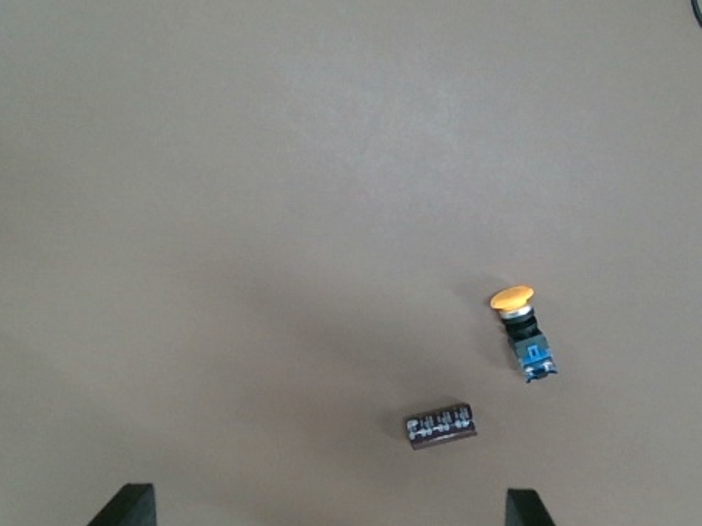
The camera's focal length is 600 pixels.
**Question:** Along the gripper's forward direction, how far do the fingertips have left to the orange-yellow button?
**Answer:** Around 354 millimeters forward.

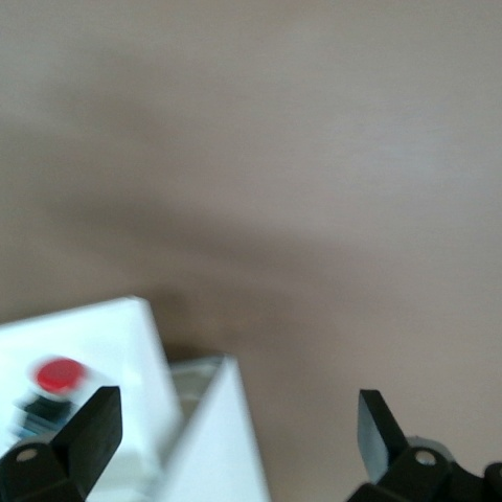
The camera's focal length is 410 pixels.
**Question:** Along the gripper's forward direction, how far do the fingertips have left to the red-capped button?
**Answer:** Around 164 millimeters forward.

